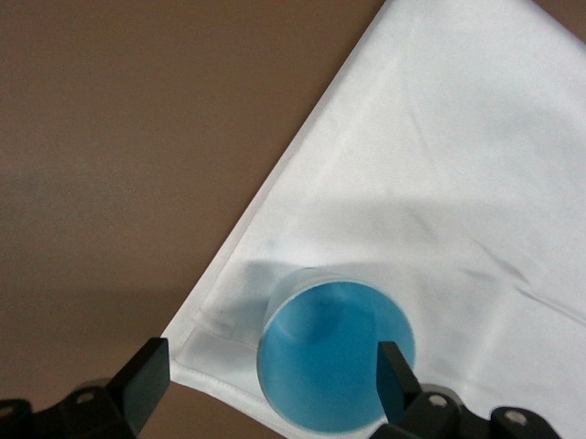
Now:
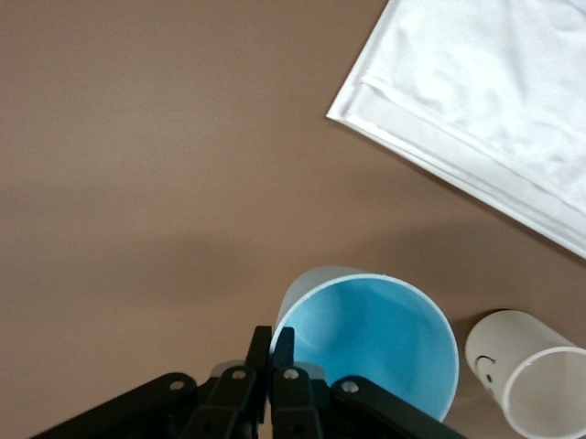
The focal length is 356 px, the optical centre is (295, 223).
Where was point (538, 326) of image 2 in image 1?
out of view
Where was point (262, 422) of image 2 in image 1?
on the gripper
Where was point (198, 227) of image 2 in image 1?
out of view
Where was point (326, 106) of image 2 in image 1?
hidden
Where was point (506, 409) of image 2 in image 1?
out of view
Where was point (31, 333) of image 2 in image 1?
out of view
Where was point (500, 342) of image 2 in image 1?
out of view
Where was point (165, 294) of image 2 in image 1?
out of view
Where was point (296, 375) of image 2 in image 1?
on the gripper
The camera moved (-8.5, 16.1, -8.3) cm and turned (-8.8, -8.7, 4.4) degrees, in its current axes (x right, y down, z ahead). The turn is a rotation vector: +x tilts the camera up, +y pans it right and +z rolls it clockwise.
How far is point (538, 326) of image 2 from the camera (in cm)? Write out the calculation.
Match in image 1: out of view, so can't triangulate
Depth by eye ≈ 34.7 cm
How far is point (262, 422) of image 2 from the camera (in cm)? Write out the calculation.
Match in image 1: it moves with the camera, so can't triangulate
Depth by eye ≈ 13.7 cm
